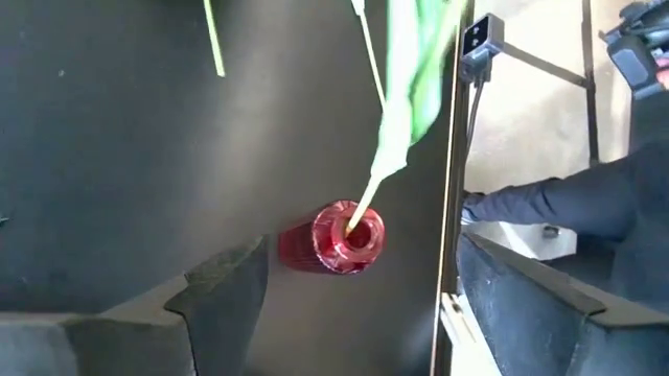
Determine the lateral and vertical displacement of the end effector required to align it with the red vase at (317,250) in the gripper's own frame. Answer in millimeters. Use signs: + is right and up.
-23, -56
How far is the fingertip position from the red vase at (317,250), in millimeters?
115
